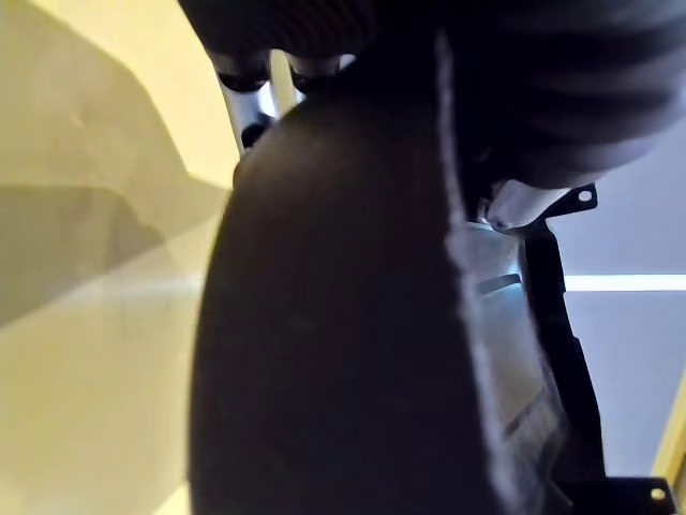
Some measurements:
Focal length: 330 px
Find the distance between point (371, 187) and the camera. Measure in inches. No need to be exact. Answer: Approx. 2 in
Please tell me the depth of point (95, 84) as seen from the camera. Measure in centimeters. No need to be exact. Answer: Approx. 10 cm
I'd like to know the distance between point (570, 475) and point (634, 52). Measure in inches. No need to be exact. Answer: Approx. 3 in
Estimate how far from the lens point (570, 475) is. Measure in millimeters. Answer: Approx. 66 mm
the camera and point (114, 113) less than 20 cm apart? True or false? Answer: True
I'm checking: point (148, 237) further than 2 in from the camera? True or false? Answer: True
